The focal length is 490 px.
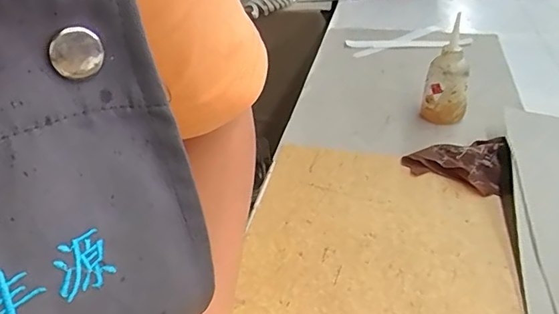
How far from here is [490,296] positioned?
1.544ft

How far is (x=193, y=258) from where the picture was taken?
173 mm

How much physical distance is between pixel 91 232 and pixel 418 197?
0.519m

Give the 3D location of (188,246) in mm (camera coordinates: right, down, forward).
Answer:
(-32, 31, 172)

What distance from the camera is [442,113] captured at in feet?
2.353

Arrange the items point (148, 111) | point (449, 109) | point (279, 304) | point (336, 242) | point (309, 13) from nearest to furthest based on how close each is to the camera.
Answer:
1. point (148, 111)
2. point (279, 304)
3. point (336, 242)
4. point (449, 109)
5. point (309, 13)

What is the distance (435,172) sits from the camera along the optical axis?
2.084ft

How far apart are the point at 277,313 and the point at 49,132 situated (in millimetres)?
377

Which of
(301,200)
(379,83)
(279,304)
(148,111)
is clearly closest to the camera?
(148,111)

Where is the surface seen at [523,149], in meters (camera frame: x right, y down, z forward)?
(0.384, -0.011, 0.770)

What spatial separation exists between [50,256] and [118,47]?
6.3 cm

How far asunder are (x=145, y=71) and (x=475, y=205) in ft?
1.701

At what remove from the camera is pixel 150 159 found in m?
0.159

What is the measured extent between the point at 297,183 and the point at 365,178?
0.296 feet

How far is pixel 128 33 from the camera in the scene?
14.7cm

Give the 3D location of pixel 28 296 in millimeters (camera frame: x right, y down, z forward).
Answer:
(-66, 37, 129)

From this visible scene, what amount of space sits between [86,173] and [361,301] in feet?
1.263

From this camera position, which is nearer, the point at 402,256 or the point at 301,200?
the point at 402,256

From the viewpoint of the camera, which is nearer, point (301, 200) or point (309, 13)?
point (301, 200)

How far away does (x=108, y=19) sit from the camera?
0.472ft

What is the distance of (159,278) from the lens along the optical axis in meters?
0.161

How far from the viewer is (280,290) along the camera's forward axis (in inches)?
19.66

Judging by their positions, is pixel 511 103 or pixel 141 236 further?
pixel 511 103
